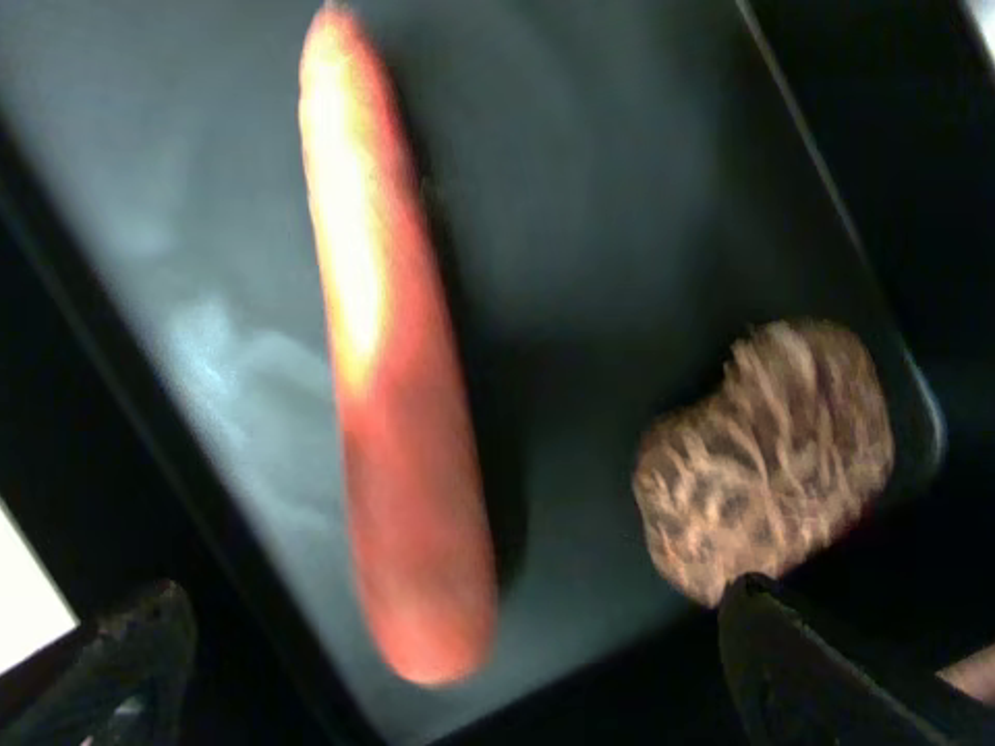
lateral delta fingertips to the orange carrot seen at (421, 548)
In centimeters, please.
0.6 centimeters to the left
Would the gripper still be short of the orange carrot after advancing 1.6 centimeters in the direction it points?
A) No
B) Yes
B
